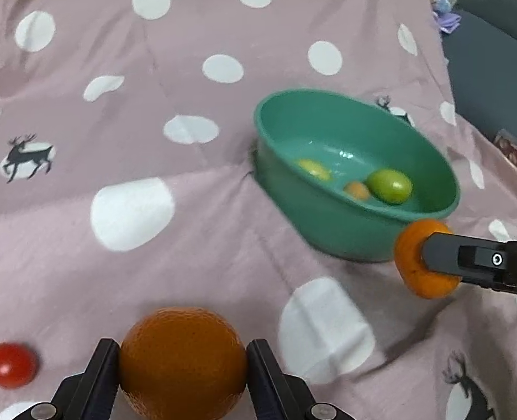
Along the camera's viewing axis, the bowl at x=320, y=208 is 25.2 centimetres out.
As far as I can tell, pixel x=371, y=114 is 38.0 centimetres from the camera.
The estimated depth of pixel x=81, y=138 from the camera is 36.1 centimetres.
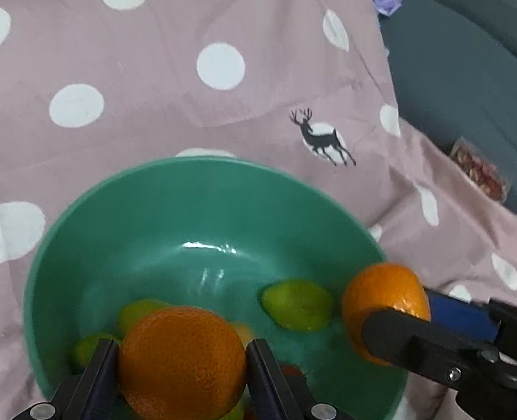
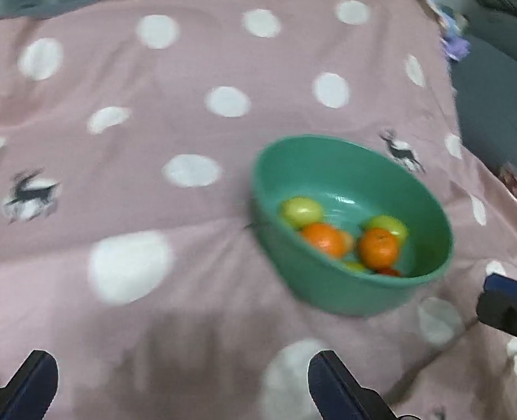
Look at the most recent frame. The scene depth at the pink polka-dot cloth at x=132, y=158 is 41.5 centimetres.
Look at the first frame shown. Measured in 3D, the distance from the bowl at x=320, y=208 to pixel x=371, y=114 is 19.3 centimetres.
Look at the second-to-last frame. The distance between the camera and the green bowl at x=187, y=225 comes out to 24.7 centimetres.
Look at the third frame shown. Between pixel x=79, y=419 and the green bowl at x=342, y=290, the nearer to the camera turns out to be pixel x=79, y=419.
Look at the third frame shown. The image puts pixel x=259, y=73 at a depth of 58.7 centimetres.
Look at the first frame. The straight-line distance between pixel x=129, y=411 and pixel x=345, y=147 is 35.6 centimetres.
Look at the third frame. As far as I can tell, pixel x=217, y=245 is 28.8 centimetres from the camera.
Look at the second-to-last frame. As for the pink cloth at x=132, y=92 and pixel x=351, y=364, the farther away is the pink cloth at x=132, y=92.
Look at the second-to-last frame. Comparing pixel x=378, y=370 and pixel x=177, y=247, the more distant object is pixel x=177, y=247.
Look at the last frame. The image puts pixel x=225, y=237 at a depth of 29.4 centimetres.
